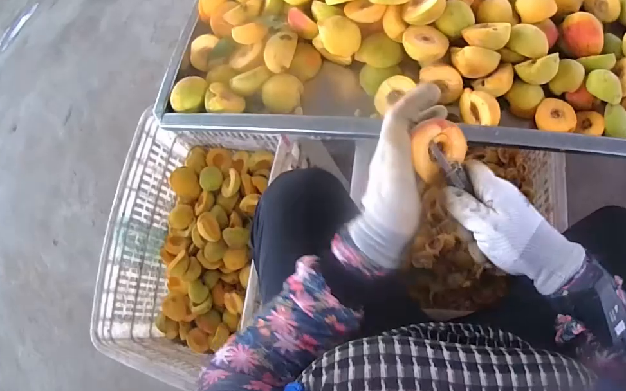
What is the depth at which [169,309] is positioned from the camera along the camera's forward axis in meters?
0.877

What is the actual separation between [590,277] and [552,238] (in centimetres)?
6.1

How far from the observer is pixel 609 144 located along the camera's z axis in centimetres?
38.7

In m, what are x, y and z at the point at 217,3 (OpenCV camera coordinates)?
(-0.171, -0.315, 0.598)

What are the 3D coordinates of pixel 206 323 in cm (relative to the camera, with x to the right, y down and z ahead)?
(-26.2, 30.2, 88.9)

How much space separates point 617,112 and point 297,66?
457mm

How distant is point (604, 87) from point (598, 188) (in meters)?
0.466

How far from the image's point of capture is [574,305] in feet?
0.864

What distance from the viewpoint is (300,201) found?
0.493 m

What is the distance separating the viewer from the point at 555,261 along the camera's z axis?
287 mm

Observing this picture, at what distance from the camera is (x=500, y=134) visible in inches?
16.98

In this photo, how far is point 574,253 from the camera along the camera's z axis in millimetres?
289

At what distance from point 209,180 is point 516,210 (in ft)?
2.323

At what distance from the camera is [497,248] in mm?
304

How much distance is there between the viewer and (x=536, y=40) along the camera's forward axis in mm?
428

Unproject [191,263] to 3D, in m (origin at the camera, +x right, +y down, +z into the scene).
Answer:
(-0.275, 0.151, 0.848)

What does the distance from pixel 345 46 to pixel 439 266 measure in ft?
1.197
